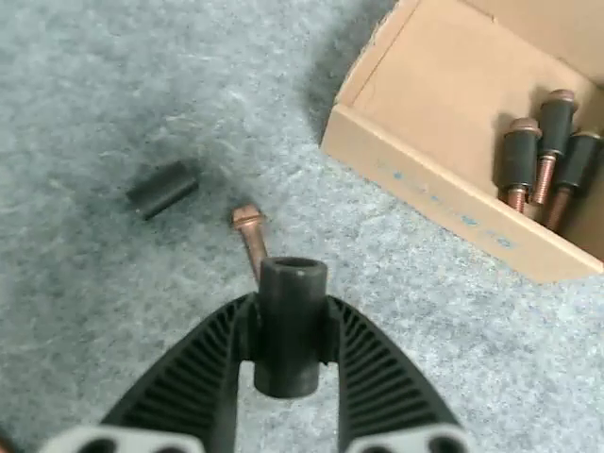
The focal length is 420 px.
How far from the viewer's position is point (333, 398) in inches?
8.61

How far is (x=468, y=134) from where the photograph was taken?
264mm

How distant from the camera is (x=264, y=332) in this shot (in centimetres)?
11.4

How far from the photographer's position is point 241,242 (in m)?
0.232

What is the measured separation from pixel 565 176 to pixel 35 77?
309 millimetres

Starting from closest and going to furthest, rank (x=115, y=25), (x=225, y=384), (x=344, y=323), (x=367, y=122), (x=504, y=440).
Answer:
(x=225, y=384) < (x=344, y=323) < (x=367, y=122) < (x=504, y=440) < (x=115, y=25)

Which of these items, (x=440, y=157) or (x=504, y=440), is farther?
(x=440, y=157)

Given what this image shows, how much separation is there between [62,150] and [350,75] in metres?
0.159

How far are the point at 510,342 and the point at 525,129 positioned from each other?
12.2 centimetres

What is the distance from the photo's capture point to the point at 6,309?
0.691 feet

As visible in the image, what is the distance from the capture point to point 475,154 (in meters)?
0.261

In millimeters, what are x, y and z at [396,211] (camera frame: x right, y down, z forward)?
(49, -9, 248)

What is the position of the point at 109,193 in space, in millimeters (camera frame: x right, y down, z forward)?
(-110, -18, 230)

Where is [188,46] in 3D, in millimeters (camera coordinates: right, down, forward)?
(-74, -108, 255)

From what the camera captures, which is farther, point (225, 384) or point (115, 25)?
point (115, 25)

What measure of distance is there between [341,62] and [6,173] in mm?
199

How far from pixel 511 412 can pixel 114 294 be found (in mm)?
218

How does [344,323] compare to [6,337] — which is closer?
[344,323]

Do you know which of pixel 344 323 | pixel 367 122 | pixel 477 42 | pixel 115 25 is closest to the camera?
pixel 344 323

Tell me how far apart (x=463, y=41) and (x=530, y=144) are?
84mm

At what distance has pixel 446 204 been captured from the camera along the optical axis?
0.222 metres

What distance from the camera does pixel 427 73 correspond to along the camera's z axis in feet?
0.885

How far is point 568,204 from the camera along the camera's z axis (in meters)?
0.252
